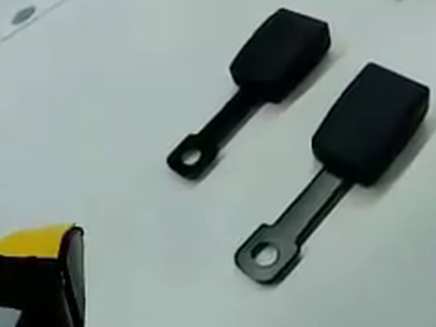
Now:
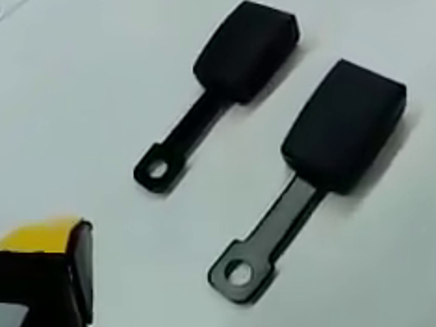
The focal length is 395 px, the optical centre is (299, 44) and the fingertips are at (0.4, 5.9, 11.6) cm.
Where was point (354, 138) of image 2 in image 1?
[379, 135]
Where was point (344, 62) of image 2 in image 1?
[372, 65]
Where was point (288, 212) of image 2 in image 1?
[315, 201]
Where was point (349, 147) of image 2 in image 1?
[375, 143]
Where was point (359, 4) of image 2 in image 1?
[387, 18]
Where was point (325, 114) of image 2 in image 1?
[353, 112]
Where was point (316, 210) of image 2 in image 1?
[341, 200]
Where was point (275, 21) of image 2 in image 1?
[309, 28]
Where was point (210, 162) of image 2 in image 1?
[242, 153]
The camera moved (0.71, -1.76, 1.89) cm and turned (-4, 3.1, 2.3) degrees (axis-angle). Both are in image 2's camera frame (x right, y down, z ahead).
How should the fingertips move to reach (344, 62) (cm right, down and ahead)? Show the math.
In image 1: (372, 65)
Lens distortion: small
With the camera's turn undone = (372, 65) rotated by (4, -3.1, -2.3) degrees = (350, 35)
Shift in y = 35 − 62 = -27 px
Pixels from centre = 35 − 44 = -9 px
Depth = (focal length × move down − pixels from centre × move ahead) ÷ shift = (395 × (-1.76) − (-9) × 1.89) ÷ (-27) = (-695.2 − (-17.01)) ÷ (-27) = -678.19 ÷ (-27) = 25.1 cm
Right of the camera = (x − centre x) × depth ÷ focal length = (344 − 299) × 25.1 ÷ 395 = 2.9 cm
Down from the camera = (y − centre y) × depth ÷ focal length = (62 − 44) × 25.1 ÷ 395 = 1.1 cm
From the fingertips = (right, down, depth) − fingertips = (2.9, 1.1, 25.1) − (0.4, 5.9, 11.6) = (2.5, -4.8, 13.5) cm
If I closed now, would that point be between the fingertips? no
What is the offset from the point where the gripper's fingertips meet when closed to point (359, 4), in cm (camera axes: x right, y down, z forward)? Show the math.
In image 1: (387, 18)
Lens distortion: small
With the camera's turn undone = (387, 18) rotated by (4, -3.1, -2.3) degrees = (364, -13)
Shift in y = -13 − 4 = -17 px
Pixels from centre = -13 − 44 = -57 px
Depth = (focal length × move down − pixels from centre × move ahead) ÷ shift = (395 × (-1.76) − (-57) × 1.89) ÷ (-17) = (-695.2 − (-107.73)) ÷ (-17) = -587.47 ÷ (-17) = 34.6 cm
Right of the camera = (x − centre x) × depth ÷ focal length = (359 − 299) × 34.6 ÷ 395 = 5.3 cm
Down from the camera = (y − centre y) × depth ÷ focal length = (4 − 44) × 34.6 ÷ 395 = -3.5 cm
From the fingertips = (right, down, depth) − fingertips = (5.3, -3.5, 34.6) − (0.4, 5.9, 11.6) = (4.9, -9.4, 23.0) cm
If I closed now, would that point be between the fingertips? no
